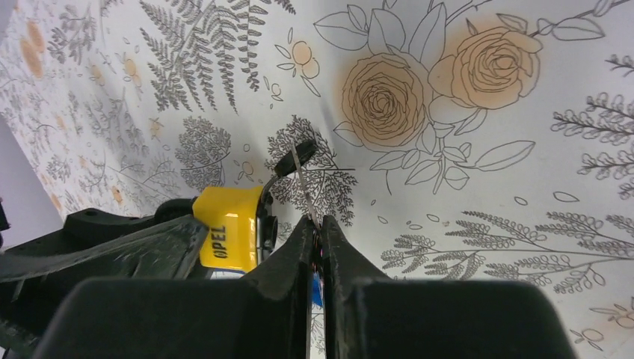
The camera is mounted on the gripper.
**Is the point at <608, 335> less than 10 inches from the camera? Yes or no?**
Yes

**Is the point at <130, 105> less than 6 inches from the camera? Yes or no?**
No

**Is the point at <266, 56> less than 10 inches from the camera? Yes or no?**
Yes

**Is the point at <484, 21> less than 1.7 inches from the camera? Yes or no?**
No

